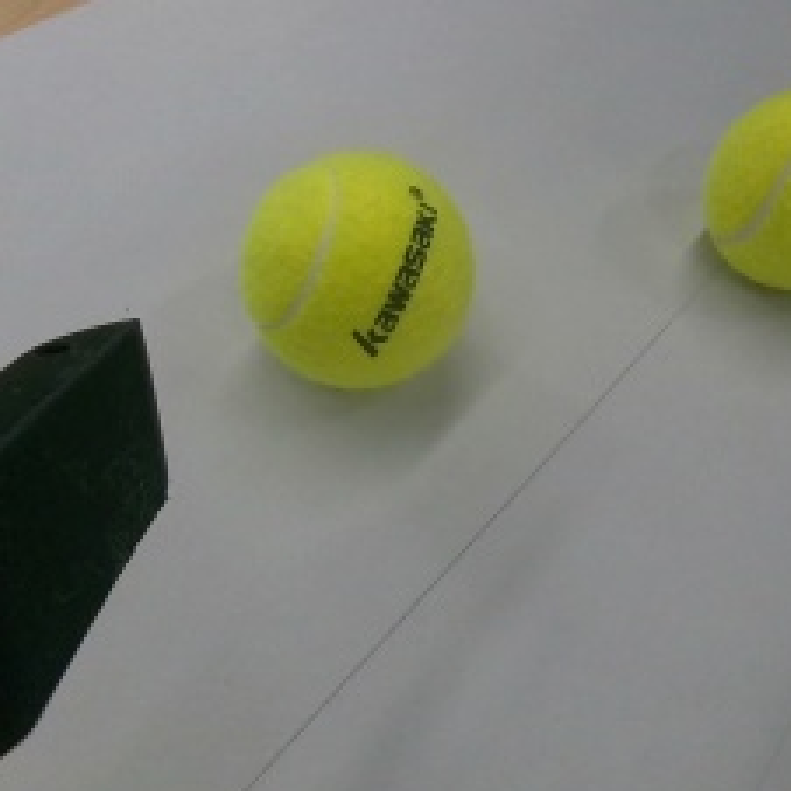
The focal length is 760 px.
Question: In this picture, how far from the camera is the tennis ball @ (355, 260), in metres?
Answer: 0.188 metres.

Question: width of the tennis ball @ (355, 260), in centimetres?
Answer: 6.0 centimetres.

